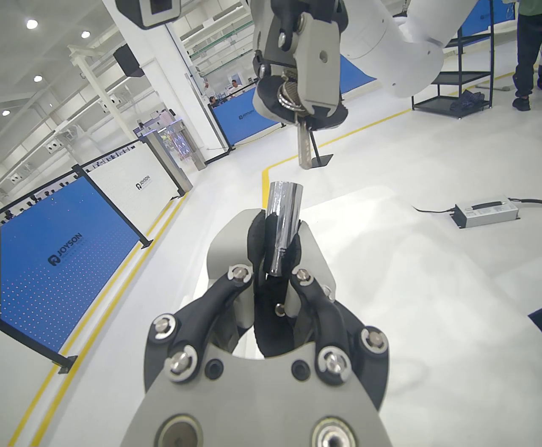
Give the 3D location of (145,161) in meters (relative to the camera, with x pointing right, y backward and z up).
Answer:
(-1.811, -3.167, 1.050)

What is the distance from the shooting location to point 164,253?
2275mm

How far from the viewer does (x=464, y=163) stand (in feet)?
4.61

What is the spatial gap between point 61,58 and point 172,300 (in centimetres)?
635.2

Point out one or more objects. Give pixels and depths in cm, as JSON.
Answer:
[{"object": "lock", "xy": [283, 211], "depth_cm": 10.4}]

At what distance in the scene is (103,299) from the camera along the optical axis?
6.640ft

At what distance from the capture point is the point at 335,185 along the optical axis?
1.91m

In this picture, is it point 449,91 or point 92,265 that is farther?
point 449,91

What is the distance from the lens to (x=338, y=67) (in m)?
0.10

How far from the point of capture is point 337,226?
1.743 ft

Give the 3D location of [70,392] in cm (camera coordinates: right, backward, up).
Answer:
(-131.8, -124.7, -114.9)

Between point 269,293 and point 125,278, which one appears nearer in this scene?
point 269,293

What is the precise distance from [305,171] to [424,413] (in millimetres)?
2401

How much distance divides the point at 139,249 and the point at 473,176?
339.3 cm

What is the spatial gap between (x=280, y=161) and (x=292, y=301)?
124.85 inches

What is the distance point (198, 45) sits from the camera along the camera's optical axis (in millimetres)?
4876

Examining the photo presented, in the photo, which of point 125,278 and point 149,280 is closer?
point 149,280

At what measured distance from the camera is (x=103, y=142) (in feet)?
15.93
